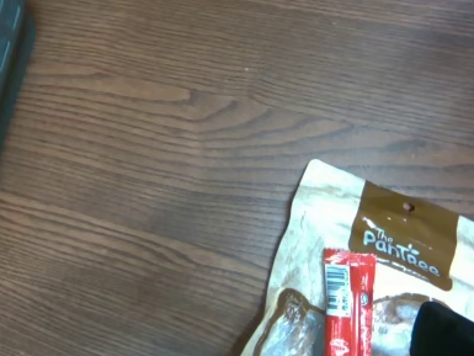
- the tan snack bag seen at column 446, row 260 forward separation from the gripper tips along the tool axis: 150 millimeters
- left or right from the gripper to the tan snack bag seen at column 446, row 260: right
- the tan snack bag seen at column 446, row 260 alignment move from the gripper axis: 171 millimeters right, then 94 millimeters down
